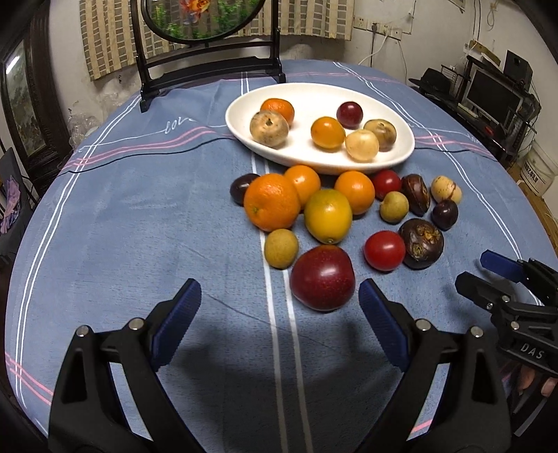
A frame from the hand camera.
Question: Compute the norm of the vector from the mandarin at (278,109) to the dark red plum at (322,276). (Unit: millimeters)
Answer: 210

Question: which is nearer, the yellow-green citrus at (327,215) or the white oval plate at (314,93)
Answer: yellow-green citrus

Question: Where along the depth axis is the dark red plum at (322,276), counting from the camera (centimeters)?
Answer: 12

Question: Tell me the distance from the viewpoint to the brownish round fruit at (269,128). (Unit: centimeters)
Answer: 22

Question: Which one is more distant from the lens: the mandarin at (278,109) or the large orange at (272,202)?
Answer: mandarin

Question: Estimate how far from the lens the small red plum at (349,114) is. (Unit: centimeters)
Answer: 26

